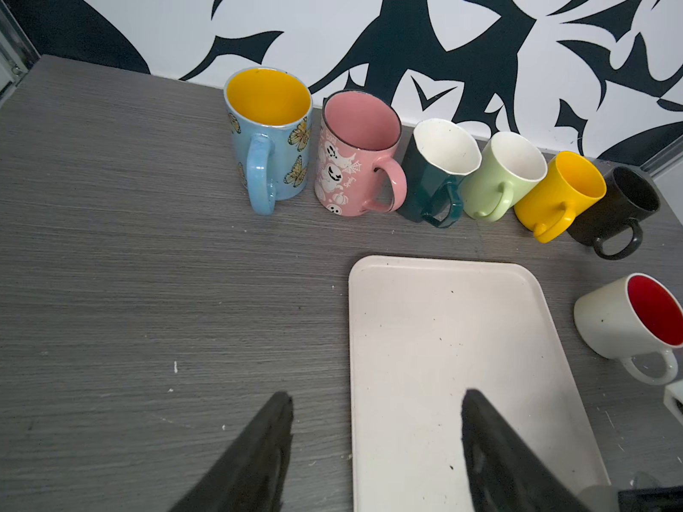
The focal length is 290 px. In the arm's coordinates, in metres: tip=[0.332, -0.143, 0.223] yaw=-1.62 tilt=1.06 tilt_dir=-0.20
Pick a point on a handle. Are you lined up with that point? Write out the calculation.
Handle: pixel (666, 353)
Going straight down, the gripper lands at: (313, 432)
Gap right in the image: about 0.386 m
Gap up in the image: about 0.067 m
Image right, in the arm's axes = (cos(yaw), sin(yaw)) = (cos(-1.62), sin(-1.62)) = (-0.049, -0.999)
Image up, in the arm's axes = (-sin(yaw), cos(yaw)) = (0.999, -0.049)
Move = gap right * image right + gap up * image up = 0.386 * (-0.049, -0.999) + 0.067 * (0.999, -0.049) = (0.048, -0.389) m
New position = tip + move = (0.332, -0.143) + (0.048, -0.389) = (0.380, -0.532) m
Distance to move = sqrt(0.048^2 + (-0.389)^2) = 0.392 m
Lined up (within 0.02 m)? 0.392 >= 0.02, so no
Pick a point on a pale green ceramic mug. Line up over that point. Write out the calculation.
Pale green ceramic mug: pixel (493, 194)
Going straight down, the gripper lands at: (313, 432)
Gap right in the image: about 0.202 m
Gap up in the image: about 0.247 m
Image right, in the arm's axes = (cos(yaw), sin(yaw)) = (cos(-1.62), sin(-1.62)) = (-0.049, -0.999)
Image up, in the arm's axes = (-sin(yaw), cos(yaw)) = (0.999, -0.049)
Move = gap right * image right + gap up * image up = 0.202 * (-0.049, -0.999) + 0.247 * (0.999, -0.049) = (0.237, -0.214) m
New position = tip + move = (0.332, -0.143) + (0.237, -0.214) = (0.569, -0.357) m
Distance to move = sqrt(0.237^2 + (-0.214)^2) = 0.319 m
Lined up to begin with (within 0.02 m)? 0.319 >= 0.02, so no
